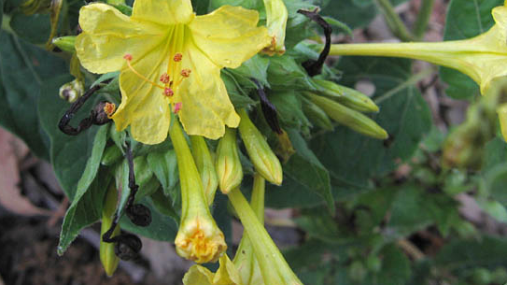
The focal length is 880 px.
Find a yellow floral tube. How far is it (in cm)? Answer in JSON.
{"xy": [193, 208], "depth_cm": 14.8}
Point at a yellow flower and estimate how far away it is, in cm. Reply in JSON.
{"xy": [169, 55], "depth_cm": 16.1}
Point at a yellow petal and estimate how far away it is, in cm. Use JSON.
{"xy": [144, 99], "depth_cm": 15.2}
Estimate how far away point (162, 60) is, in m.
0.161
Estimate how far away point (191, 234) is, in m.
0.145
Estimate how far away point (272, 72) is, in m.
0.155
